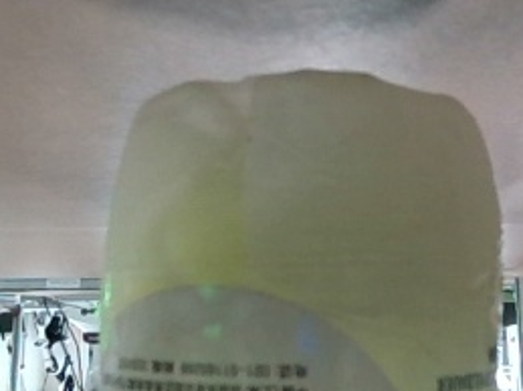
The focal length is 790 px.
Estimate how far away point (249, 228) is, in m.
0.116
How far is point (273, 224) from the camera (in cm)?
11.5
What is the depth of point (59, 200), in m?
0.411
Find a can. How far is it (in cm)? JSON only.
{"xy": [297, 349], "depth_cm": 11.2}
